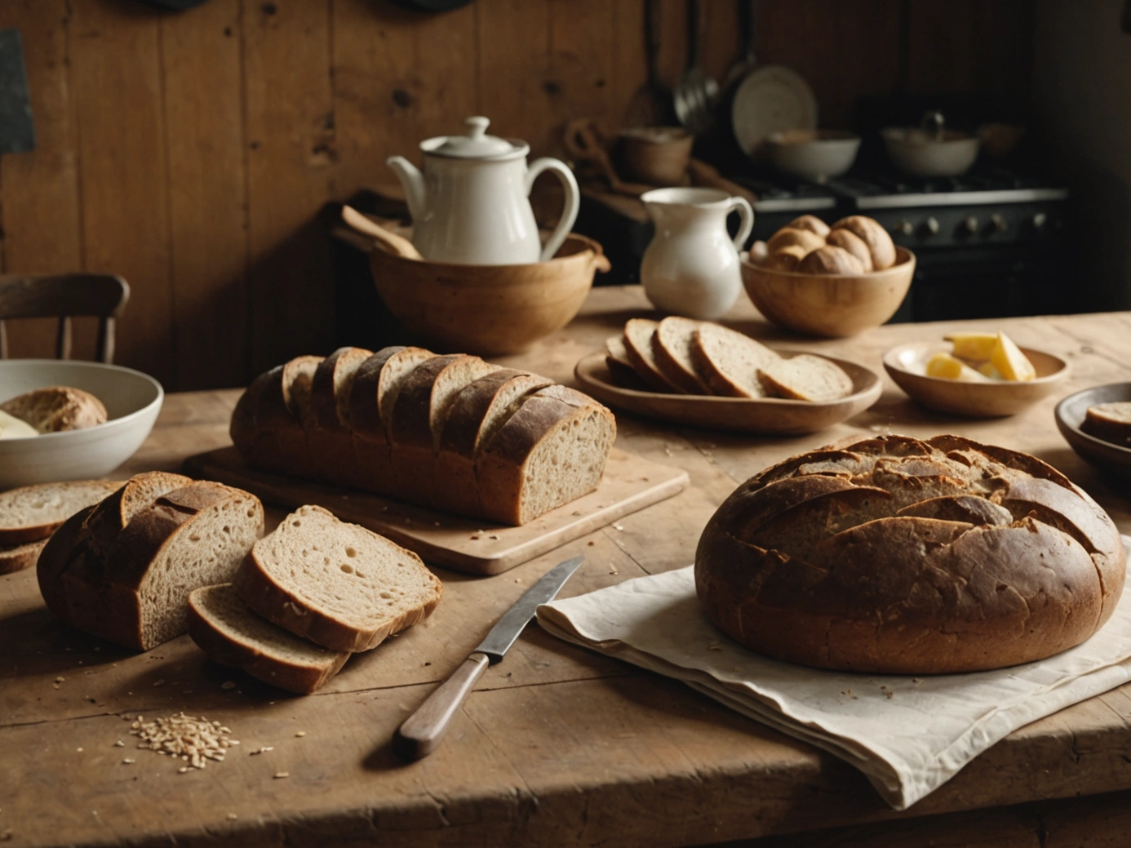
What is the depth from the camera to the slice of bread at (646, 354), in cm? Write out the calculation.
Edge pixels: (636, 318), (659, 390)
True span across the view: about 9.5 cm
Span in the image = sqrt((659 - 636)^2 + (390 - 318)^2) = 76 px
Focal length: about 1470 px
Depth = focal length * true span / span in the image = 1470 * 9.5 / 76 = 183.8 cm
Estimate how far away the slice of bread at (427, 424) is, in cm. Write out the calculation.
Edge pixels: (463, 353), (400, 496)
True span across the view: about 15.6 cm
Span in the image = sqrt((463 - 400)^2 + (496 - 353)^2) = 156 px
Depth = focal length * true span / span in the image = 1470 * 15.6 / 156 = 147.0 cm
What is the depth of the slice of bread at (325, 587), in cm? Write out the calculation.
Edge pixels: (257, 542), (418, 622)
True span across the view: about 14.7 cm
Span in the image = sqrt((418 - 257)^2 + (622 - 542)^2) = 180 px
Depth = focal length * true span / span in the image = 1470 * 14.7 / 180 = 120.0 cm
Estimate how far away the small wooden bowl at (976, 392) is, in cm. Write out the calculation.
Edge pixels: (884, 366), (1068, 378)
True span across the view: about 22.2 cm
Span in the image = sqrt((1068 - 884)^2 + (378 - 366)^2) = 184 px
Depth = focal length * true span / span in the image = 1470 * 22.2 / 184 = 177.4 cm
